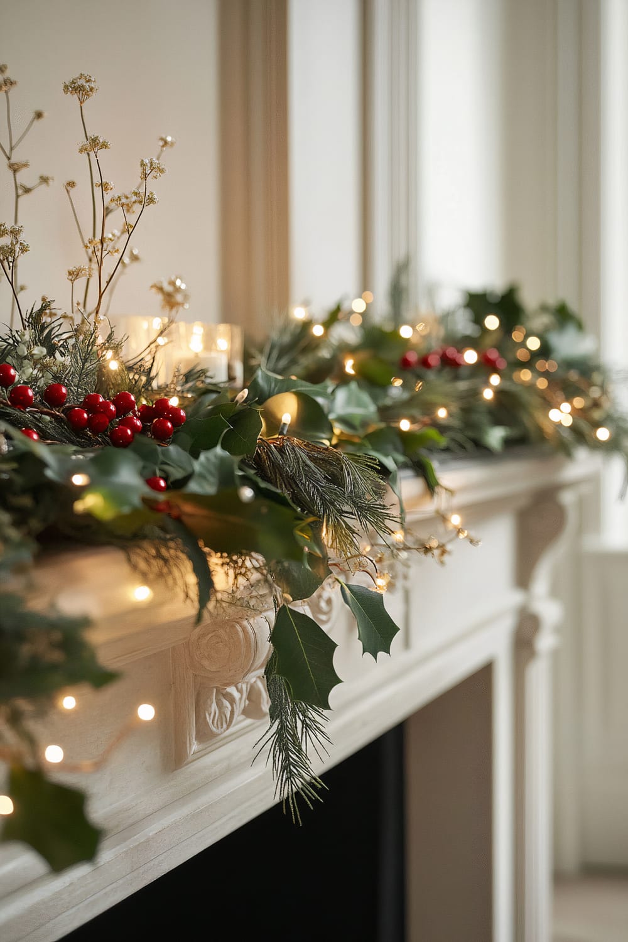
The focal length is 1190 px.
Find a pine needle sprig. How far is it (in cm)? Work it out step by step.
Position in the image: (293, 744)
Edge pixels: (274, 655), (301, 821)
Apparent size = sqrt((301 - 274)^2 + (821 - 655)^2) = 168 px
True size ≈ 10.0 cm
Distance from the camera = focal length * true size / apparent size = 1190 * 10.0 / 168 = 70.8 cm
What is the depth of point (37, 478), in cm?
58.3
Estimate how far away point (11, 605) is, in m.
0.52
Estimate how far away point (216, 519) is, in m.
0.58
